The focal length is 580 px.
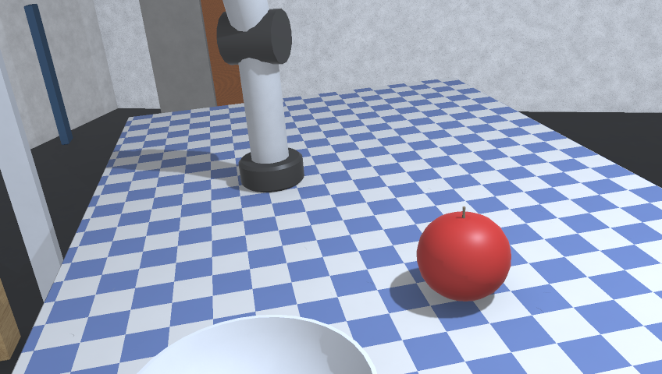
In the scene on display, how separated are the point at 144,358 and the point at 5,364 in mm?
1249

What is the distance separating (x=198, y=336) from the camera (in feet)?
1.359

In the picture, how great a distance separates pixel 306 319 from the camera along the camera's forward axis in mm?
420

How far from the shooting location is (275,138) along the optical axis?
748 mm

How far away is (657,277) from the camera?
518mm

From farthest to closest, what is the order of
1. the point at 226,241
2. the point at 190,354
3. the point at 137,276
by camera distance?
the point at 226,241 → the point at 137,276 → the point at 190,354

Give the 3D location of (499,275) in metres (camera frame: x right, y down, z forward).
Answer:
(0.138, 0.073, 0.477)

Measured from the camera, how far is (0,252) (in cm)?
204.6

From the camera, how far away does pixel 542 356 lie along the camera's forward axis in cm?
43.6

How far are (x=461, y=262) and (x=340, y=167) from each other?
1.237ft

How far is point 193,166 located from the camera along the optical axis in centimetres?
87.1

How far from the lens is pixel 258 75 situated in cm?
71.2

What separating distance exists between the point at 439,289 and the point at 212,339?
19.2 cm

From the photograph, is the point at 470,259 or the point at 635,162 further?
the point at 635,162

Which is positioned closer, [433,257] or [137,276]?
[433,257]

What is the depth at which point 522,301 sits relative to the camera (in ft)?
1.645

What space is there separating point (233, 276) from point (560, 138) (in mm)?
547

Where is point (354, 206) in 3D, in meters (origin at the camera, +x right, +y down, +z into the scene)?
(0.028, 0.024, 0.700)

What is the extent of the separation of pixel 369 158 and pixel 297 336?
0.457 metres

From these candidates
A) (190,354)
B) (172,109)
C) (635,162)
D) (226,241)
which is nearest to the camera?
(190,354)

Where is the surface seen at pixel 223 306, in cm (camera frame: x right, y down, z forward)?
(-9.8, 10.9, 52.8)

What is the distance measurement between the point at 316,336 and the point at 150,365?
11.4cm

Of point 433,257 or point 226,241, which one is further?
point 226,241
